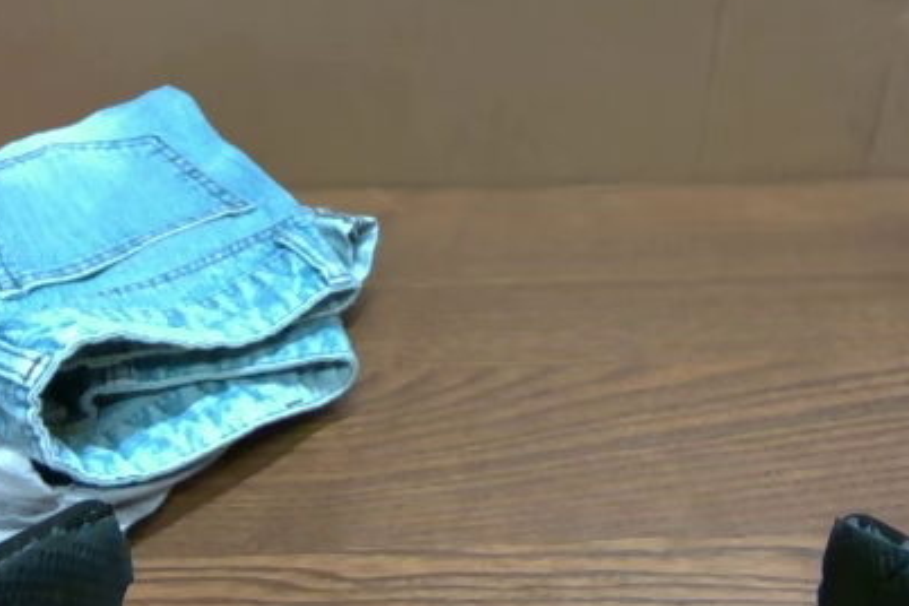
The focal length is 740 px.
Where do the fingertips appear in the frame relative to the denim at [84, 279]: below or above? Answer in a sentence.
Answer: The fingertips appear below the denim at [84, 279] in the frame.
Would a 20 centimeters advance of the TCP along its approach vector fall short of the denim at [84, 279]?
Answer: yes
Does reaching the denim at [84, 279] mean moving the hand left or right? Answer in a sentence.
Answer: The denim at [84, 279] lies to the gripper's left.
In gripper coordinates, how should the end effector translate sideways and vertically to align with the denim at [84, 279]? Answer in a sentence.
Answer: Move 19.1 centimeters to the left and 8.3 centimeters down.
